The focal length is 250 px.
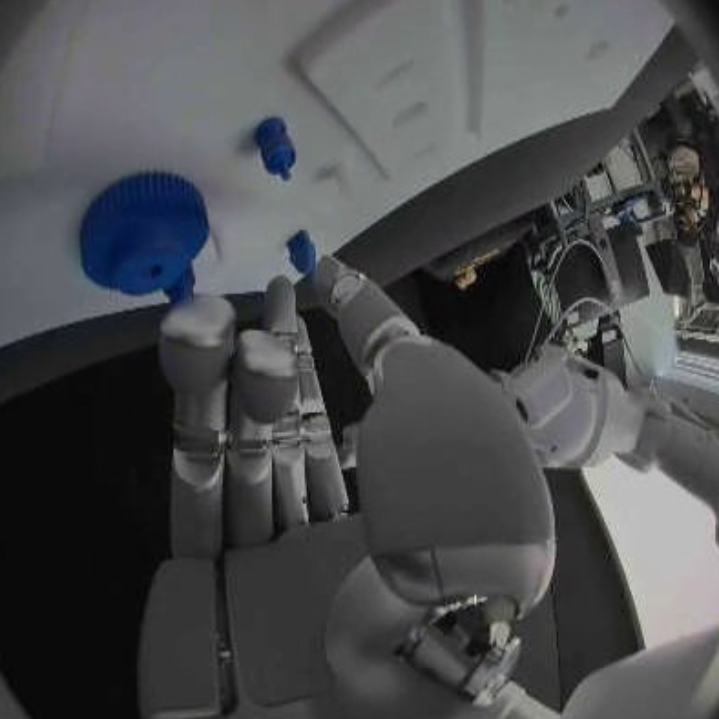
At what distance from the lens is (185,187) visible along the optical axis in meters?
0.076

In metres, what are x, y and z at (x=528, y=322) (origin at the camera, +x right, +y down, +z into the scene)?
(1.881, -0.353, 2.382)

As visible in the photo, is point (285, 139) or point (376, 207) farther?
point (376, 207)

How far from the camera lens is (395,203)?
20.3 centimetres

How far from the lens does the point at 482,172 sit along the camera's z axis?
213 millimetres

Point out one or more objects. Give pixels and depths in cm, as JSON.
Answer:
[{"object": "blue gear", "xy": [145, 232], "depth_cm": 6.9}]

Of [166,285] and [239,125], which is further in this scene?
[166,285]

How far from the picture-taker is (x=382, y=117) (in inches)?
3.67

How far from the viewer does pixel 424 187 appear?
192mm

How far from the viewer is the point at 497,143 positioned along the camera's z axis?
0.498 feet

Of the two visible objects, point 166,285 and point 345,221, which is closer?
point 166,285

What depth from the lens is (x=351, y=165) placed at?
12.9 centimetres

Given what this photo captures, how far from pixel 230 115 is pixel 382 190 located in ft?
0.422

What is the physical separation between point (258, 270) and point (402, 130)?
148 mm

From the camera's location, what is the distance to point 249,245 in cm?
15.5

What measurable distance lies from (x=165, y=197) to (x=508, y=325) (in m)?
3.015

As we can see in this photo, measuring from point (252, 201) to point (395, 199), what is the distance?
0.125 m

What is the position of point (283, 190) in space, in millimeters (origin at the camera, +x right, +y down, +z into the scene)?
(-42, -77, 123)
